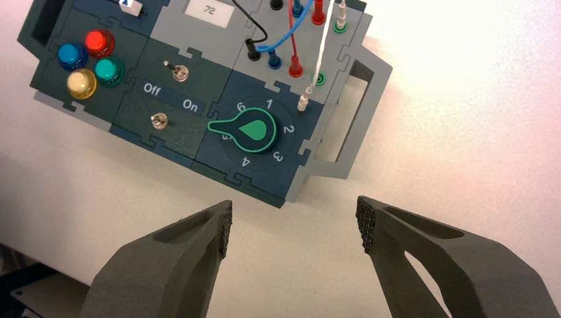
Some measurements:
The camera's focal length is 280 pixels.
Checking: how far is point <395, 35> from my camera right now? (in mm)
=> approx. 357 mm
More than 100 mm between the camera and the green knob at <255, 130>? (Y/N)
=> Y
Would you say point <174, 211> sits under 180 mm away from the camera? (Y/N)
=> N
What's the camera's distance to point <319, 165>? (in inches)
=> approx. 11 in
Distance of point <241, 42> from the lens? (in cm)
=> approx. 29 cm
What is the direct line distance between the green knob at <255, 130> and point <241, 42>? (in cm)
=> approx. 10 cm
